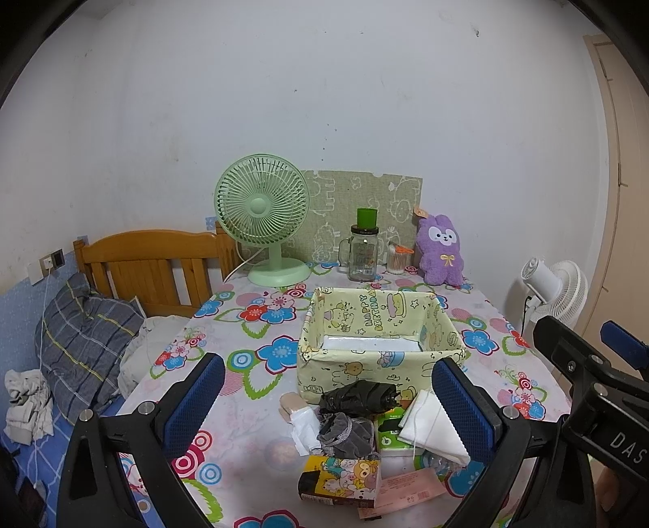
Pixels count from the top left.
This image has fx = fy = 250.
straight-line distance the crumpled black bag near (357, 396) to the wooden headboard near (150, 264) - 89.7 cm
distance camera to the green tissue pack near (387, 437) - 22.8 cm
the folded white cloth near (430, 427) / the swab pot near (398, 258) distance - 52.9 cm
far object point (445, 447) vs the purple plush toy near (440, 250) - The purple plush toy near (440, 250)
more distant of the grey drawstring pouch near (347, 435) / the cartoon-print carton near (341, 481) - The grey drawstring pouch
